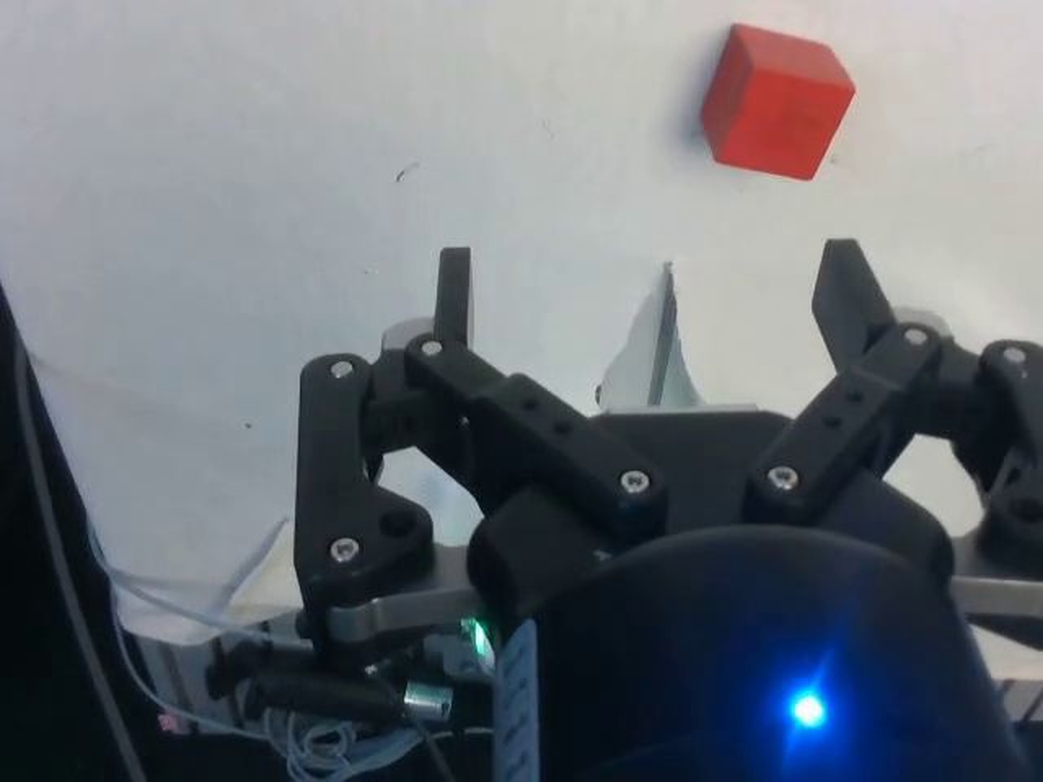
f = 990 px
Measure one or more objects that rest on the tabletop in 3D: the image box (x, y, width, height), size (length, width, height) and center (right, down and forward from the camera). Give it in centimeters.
1. red cube: [701, 24, 155, 155], [5.2, 5.0, 5.1], [11.8, -14.0, 47.6] cm

